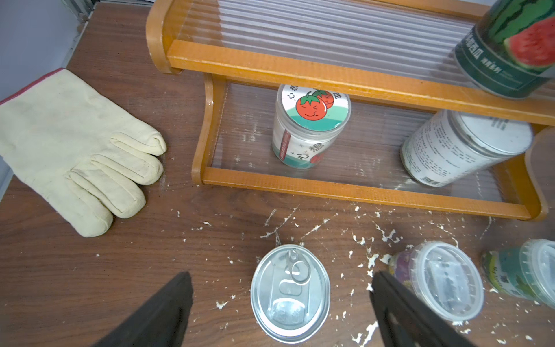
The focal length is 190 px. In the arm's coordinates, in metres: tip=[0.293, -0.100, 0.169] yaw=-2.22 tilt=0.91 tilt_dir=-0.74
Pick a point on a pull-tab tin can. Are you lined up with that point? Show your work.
Pull-tab tin can: pixel (290, 292)
Where the gripper would land if it went straight down: (266, 274)
Error right in the picture ≈ 0.023 m
Error up in the picture ≈ -0.015 m
Picture right, in the arm's axes = (cos(yaw), sin(yaw)) = (cos(-2.22), sin(-2.22)) = (-0.605, -0.797)
Picture up, in the arm's axes = (-sin(yaw), cos(yaw)) = (0.797, -0.605)
Move = error right * picture right + error up * picture up = 0.023 * (-0.605, -0.797) + (-0.015) * (0.797, -0.605) = (-0.026, -0.009) m
Target = tip + move = (0.293, -0.100) + (-0.026, -0.009) = (0.267, -0.109) m
Distance to move = sqrt((-0.026)^2 + (-0.009)^2) = 0.028 m
Lined up (within 0.02 m)? 0.028 >= 0.02, so no
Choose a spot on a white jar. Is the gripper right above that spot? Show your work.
White jar: pixel (462, 147)
Where the gripper would land if it went straight down: (266, 274)
Error right in the picture ≈ 0.214 m
Error up in the picture ≈ 0.121 m
Picture right, in the arm's axes = (cos(yaw), sin(yaw)) = (cos(-2.22), sin(-2.22)) = (-0.605, -0.797)
Picture up, in the arm's axes = (-sin(yaw), cos(yaw)) = (0.797, -0.605)
Move = error right * picture right + error up * picture up = 0.214 * (-0.605, -0.797) + 0.121 * (0.797, -0.605) = (-0.033, -0.244) m
Target = tip + move = (0.293, -0.100) + (-0.033, -0.244) = (0.260, -0.344) m
Distance to move = sqrt((-0.033)^2 + (-0.244)^2) = 0.246 m
Lined up (within 0.02 m)? 0.246 >= 0.02, so no
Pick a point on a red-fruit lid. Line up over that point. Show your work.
Red-fruit lid: pixel (310, 126)
Where the gripper would land if it went straight down: (266, 274)
Error right in the picture ≈ 0.039 m
Error up in the picture ≈ 0.130 m
Picture right, in the arm's axes = (cos(yaw), sin(yaw)) = (cos(-2.22), sin(-2.22)) = (-0.605, -0.797)
Picture up, in the arm's axes = (-sin(yaw), cos(yaw)) = (0.797, -0.605)
Move = error right * picture right + error up * picture up = 0.039 * (-0.605, -0.797) + 0.130 * (0.797, -0.605) = (0.080, -0.110) m
Target = tip + move = (0.293, -0.100) + (0.080, -0.110) = (0.373, -0.210) m
Distance to move = sqrt(0.080^2 + (-0.110)^2) = 0.136 m
Already lined up (within 0.02 m)? 0.136 >= 0.02, so no
